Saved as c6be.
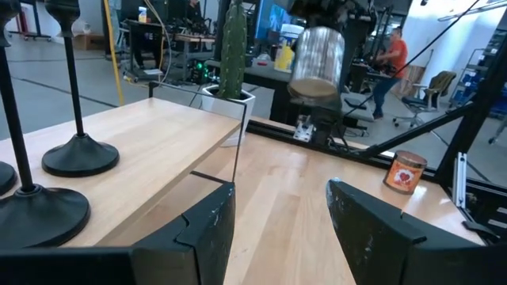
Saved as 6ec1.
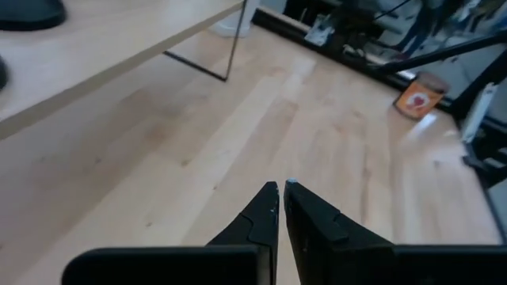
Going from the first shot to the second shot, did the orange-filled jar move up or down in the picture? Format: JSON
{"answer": "up"}

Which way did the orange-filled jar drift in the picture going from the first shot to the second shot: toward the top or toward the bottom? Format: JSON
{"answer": "toward the top"}

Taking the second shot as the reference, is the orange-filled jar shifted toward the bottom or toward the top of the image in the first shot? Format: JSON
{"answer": "toward the bottom"}

